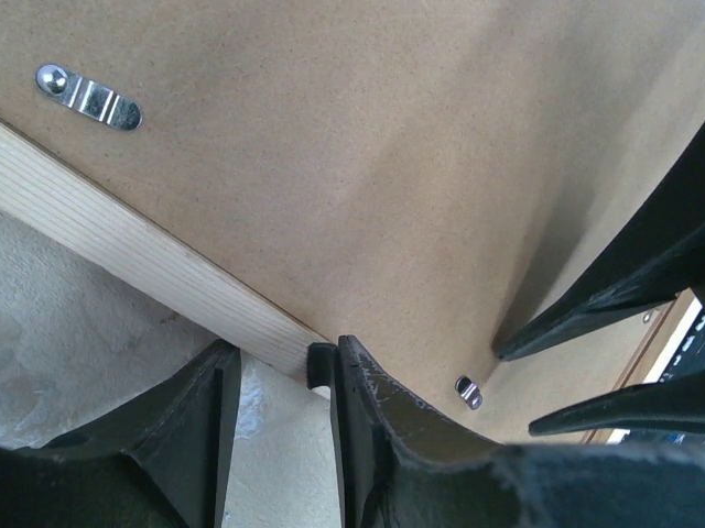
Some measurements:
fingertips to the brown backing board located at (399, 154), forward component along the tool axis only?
0.049 meters
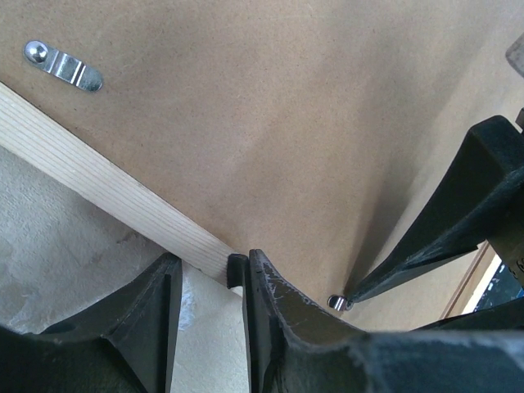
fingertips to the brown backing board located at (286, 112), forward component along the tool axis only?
0.053 meters
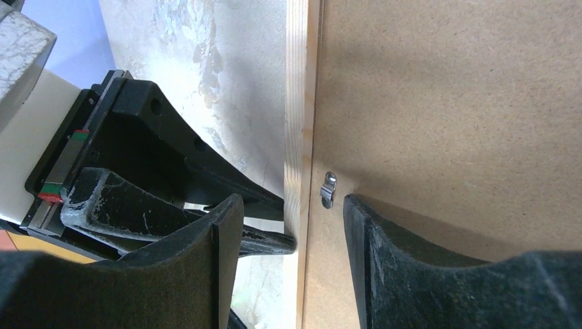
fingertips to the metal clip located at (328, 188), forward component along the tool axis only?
0.012 meters
